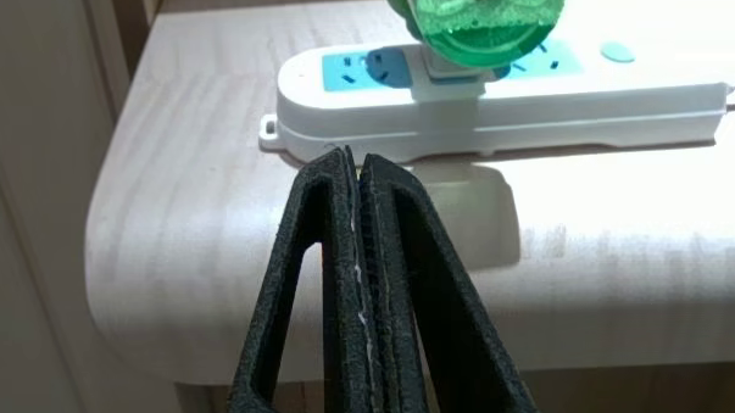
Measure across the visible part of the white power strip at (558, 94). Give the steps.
Physical span ≈ 16.4 cm
Edges: (277, 107), (730, 87)
Span in the image = √((730 - 277)² + (107 - 87)²) = 453 px
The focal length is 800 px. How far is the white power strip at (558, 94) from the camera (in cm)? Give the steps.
Distance from the camera = focal length × physical span / span in the image = 800 × 16.4 / 453 = 29.0 cm
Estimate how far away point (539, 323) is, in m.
0.284
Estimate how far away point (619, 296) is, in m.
0.277
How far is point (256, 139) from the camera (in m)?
0.331
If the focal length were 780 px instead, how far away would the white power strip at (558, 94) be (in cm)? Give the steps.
Distance from the camera = focal length × physical span / span in the image = 780 × 16.4 / 453 = 28.2 cm
